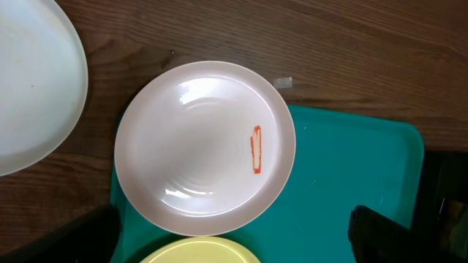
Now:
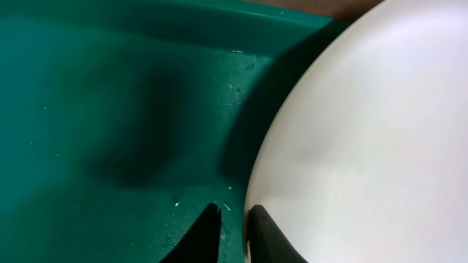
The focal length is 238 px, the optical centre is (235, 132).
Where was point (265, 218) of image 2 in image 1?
on the gripper
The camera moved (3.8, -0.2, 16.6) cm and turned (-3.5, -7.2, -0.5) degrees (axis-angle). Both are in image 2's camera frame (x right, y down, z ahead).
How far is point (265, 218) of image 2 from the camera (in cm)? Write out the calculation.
Match in image 1: it moves with the camera, so can't triangulate
Depth by eye ≈ 8.0 cm
